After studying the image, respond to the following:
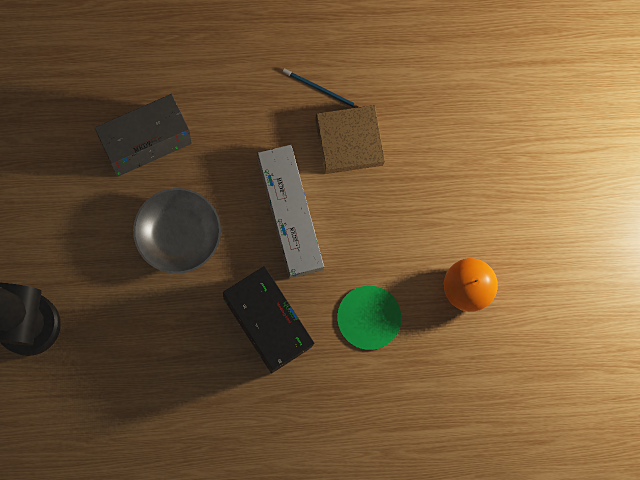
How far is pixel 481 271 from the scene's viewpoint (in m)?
1.639

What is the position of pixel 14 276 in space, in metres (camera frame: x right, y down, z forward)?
(-0.443, 0.053, 1.661)

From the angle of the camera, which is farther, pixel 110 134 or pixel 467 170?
pixel 467 170

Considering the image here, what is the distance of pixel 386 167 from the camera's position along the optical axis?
172.9cm

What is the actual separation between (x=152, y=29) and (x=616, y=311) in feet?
2.687

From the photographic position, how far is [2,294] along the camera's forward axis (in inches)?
55.44

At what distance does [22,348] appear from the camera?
1.609 meters

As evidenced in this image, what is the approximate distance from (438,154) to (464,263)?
0.618 ft

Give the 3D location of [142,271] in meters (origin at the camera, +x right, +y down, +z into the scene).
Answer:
(-0.260, 0.046, 1.675)

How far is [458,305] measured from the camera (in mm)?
1651

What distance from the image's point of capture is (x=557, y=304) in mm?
1708

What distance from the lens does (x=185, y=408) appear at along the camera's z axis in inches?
64.71

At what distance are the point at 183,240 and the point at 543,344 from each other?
1.816 feet

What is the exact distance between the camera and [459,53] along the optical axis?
5.806 ft

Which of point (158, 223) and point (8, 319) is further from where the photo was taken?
point (158, 223)

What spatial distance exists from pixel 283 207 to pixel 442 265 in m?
0.253

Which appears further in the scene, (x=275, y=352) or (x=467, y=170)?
(x=467, y=170)
